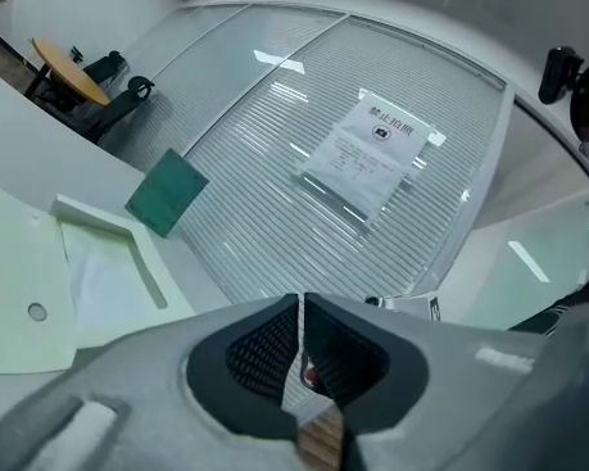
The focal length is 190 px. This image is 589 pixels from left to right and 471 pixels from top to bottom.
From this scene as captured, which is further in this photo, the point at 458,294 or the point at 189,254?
the point at 458,294

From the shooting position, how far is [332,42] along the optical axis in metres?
0.785

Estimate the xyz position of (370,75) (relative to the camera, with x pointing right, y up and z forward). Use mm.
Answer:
(368, 776, 704)

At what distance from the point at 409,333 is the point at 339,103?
911 millimetres

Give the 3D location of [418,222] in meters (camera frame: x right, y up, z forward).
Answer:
(0.429, 0.033, 0.596)

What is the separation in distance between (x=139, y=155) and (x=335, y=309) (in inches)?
56.34

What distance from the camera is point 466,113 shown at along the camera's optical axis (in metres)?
0.579

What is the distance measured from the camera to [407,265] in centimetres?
59.3

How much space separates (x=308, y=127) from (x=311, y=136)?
0.164ft

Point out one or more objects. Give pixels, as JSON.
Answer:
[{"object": "paper", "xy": [98, 271]}]

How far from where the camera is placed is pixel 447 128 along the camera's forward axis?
1.958 feet

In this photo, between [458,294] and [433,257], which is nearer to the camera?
[433,257]

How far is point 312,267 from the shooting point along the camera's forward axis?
65.9 centimetres

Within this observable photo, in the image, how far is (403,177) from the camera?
2.006 feet

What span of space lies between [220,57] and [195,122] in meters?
0.649

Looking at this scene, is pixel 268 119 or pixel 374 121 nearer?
pixel 374 121

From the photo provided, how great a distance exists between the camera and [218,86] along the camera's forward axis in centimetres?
91.3

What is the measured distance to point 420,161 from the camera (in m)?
0.611
